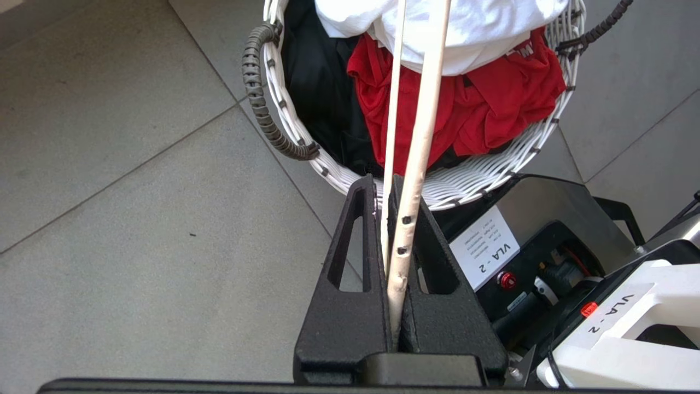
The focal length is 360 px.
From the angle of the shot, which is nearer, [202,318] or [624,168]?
[202,318]

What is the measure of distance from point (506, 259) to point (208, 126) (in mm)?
539

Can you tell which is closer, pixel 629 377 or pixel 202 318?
pixel 629 377

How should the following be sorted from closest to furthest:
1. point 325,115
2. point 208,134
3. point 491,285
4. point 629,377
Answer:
1. point 629,377
2. point 325,115
3. point 491,285
4. point 208,134

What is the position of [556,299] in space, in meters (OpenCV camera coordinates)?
(0.356, 0.168, 0.607)

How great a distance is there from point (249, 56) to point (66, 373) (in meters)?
0.673

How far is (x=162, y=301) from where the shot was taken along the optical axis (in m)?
0.646

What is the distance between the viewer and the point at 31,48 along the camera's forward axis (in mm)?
538

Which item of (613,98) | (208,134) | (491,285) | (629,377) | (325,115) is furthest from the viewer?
(613,98)

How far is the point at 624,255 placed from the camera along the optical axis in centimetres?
63.0

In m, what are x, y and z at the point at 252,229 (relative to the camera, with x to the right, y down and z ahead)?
(-0.180, 0.052, 0.673)

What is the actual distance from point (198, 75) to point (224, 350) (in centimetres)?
51.1

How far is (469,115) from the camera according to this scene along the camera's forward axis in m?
0.400

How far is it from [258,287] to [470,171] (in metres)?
0.453

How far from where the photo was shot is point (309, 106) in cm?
40.1

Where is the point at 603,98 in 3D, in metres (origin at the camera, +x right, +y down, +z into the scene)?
(0.629, -0.254, 0.875)

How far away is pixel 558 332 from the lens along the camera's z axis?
0.415 m

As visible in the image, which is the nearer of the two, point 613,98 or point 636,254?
point 636,254

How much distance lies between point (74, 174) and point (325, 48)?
483 millimetres

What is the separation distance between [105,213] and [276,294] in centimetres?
33.0

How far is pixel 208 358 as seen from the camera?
685mm

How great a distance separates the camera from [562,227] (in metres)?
0.572

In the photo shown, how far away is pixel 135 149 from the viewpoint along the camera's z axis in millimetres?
599
